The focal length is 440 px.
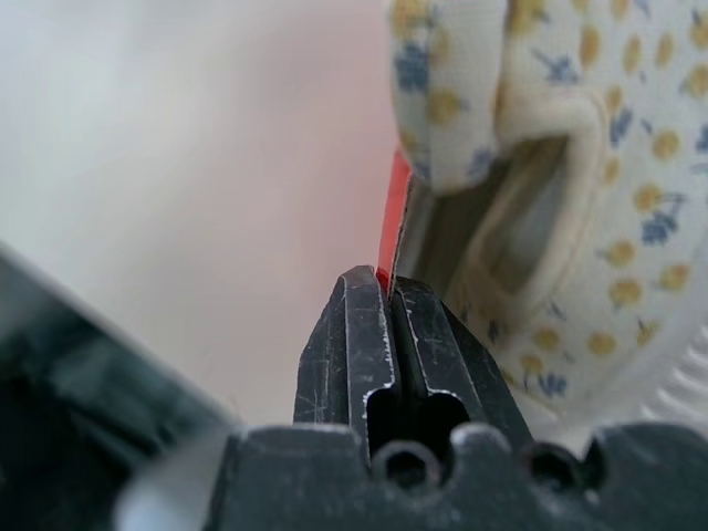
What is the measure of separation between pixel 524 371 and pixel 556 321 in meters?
0.02

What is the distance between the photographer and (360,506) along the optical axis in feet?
0.15

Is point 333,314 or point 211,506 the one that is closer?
point 211,506

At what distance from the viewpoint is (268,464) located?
1.91 inches

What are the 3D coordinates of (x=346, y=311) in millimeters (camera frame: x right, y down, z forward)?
(0, 8, 73)

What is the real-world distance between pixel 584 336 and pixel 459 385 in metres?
0.05

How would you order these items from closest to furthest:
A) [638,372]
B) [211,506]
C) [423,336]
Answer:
[211,506] → [423,336] → [638,372]

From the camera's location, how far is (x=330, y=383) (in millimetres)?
63

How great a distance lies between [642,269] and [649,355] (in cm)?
3.2

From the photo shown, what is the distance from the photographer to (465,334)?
0.235 feet

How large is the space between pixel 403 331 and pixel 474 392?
15 mm

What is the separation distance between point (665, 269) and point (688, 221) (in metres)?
0.01

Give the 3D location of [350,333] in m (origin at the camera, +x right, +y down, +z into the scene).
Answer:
(0.000, 0.011, 0.068)

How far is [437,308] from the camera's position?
7.6 centimetres

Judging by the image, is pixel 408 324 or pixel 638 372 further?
pixel 638 372

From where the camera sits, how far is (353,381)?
6.0 cm

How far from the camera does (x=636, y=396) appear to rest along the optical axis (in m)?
0.12

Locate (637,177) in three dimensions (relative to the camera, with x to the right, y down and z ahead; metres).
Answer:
(0.056, -0.017, 0.085)

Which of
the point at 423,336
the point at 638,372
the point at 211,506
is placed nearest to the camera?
the point at 211,506

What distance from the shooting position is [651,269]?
9.2cm

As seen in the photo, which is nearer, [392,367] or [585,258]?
[392,367]

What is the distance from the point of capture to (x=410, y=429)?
0.06 m

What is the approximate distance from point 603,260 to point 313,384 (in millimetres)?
64
